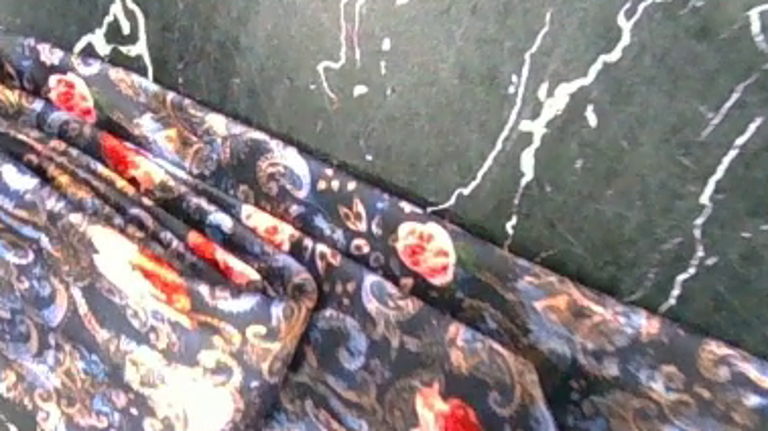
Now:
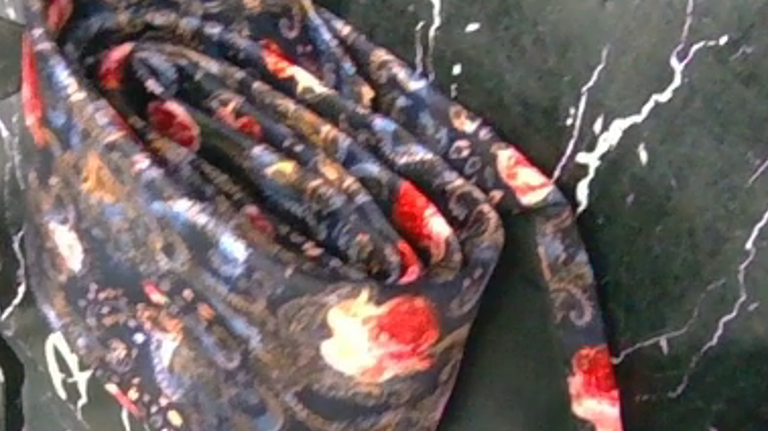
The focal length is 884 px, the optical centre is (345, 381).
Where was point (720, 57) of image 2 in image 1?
[669, 13]
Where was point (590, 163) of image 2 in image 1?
[535, 131]
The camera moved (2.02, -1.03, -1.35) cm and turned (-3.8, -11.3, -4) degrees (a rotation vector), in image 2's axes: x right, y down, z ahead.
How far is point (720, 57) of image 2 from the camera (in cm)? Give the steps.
Match in image 1: (669, 13)
Lens distortion: small
With the camera's turn undone = (669, 13) rotated by (3.8, 11.3, 4) degrees = (932, -68)
Disparity in x = 932 − 720 = 212 px
Pixels from centre = 932 − 345 = 587 px
Depth = (focal length × move right − pixels from centre × move ahead) ÷ disparity = (884 × 2.02 − 587 × (-1.35)) ÷ 212 = (1785.68 − (-792.45)) ÷ 212 = 2578.13 ÷ 212 = 12.2 cm
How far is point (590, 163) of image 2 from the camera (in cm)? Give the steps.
Match in image 1: (535, 131)
Lens distortion: small
With the camera's turn undone = (535, 131) rotated by (3.8, 11.3, 4) degrees = (756, 68)
Disparity in x = 756 − 590 = 166 px
Pixels from centre = 756 − 345 = 411 px
Depth = (focal length × move right − pixels from centre × move ahead) ÷ disparity = (884 × 2.02 − 411 × (-1.35)) ÷ 166 = (1785.68 − (-554.85)) ÷ 166 = 2340.53 ÷ 166 = 14.1 cm
